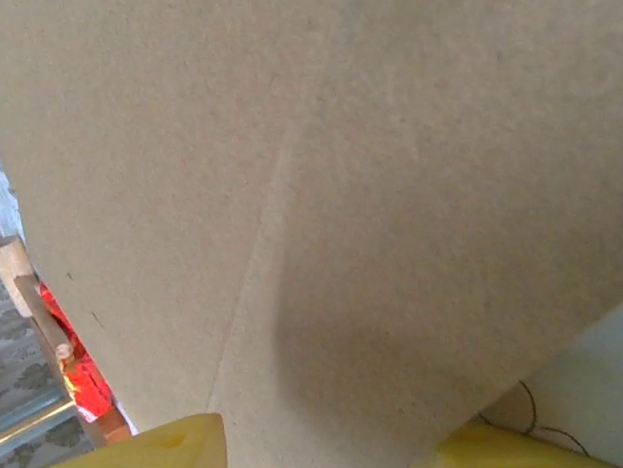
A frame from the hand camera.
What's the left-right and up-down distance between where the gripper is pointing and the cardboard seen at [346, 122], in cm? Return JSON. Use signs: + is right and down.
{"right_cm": 0, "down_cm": -6}
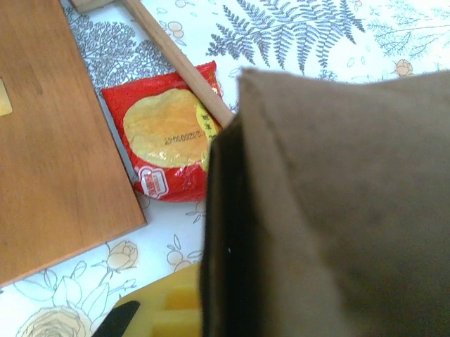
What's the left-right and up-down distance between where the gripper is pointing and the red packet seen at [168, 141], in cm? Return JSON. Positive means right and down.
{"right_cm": -4, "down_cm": -1}
